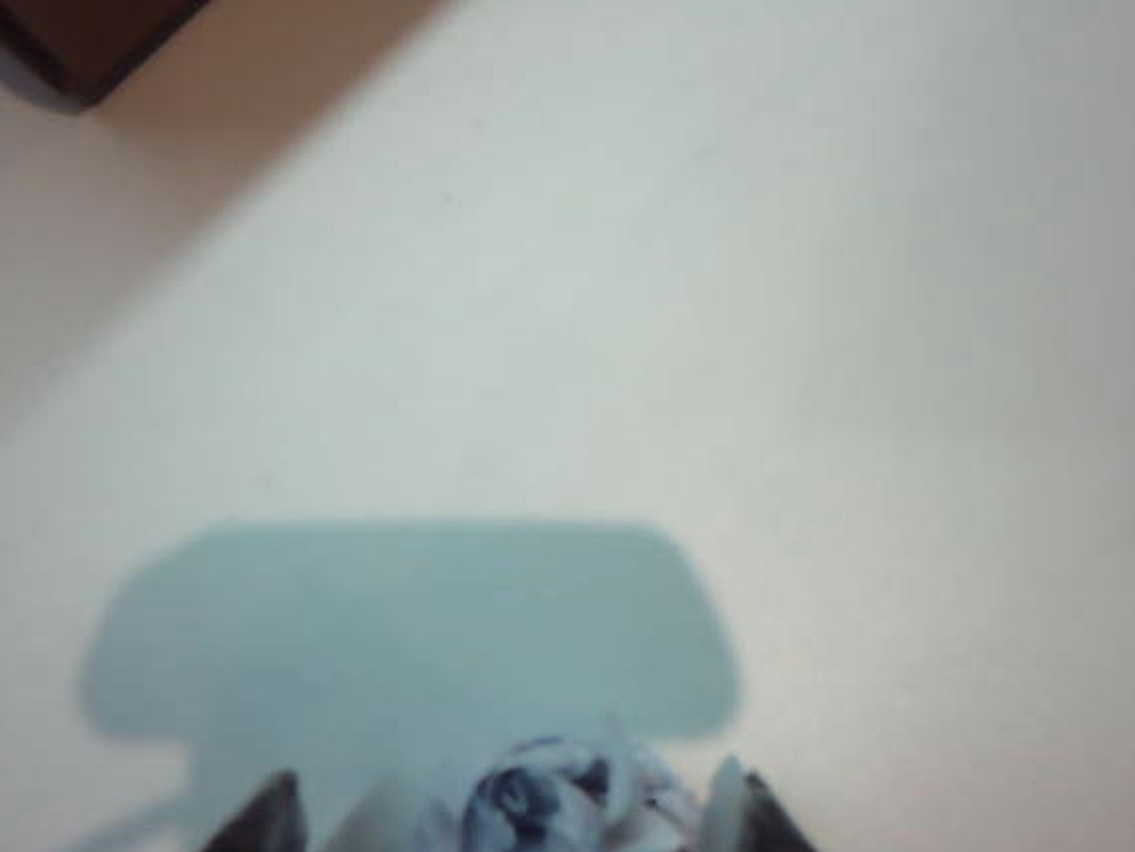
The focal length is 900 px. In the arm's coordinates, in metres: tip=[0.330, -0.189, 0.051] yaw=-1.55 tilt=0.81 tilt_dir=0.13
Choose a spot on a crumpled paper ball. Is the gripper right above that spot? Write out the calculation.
Crumpled paper ball: pixel (544, 837)
Where the gripper would land: (517, 810)
Offset right in the picture ≈ 0.004 m
Offset up in the picture ≈ -0.002 m
Picture right, in the arm's axes = (cos(yaw), sin(yaw)) = (cos(-1.55), sin(-1.55)) = (0.021, -1.000)
Picture up, in the arm's axes = (-sin(yaw), cos(yaw)) = (1.000, 0.021)
Move = offset right * picture right + offset up * picture up = 0.004 * (0.021, -1.000) + (-0.002) * (1.000, 0.021) = (-0.002, -0.004) m
New position = tip + move = (0.330, -0.189) + (-0.002, -0.004) = (0.328, -0.193) m
Distance to move = sqrt((-0.002)^2 + (-0.004)^2) = 0.004 m
Lined up (within 0.02 m)? 0.004 < 0.02, so yes
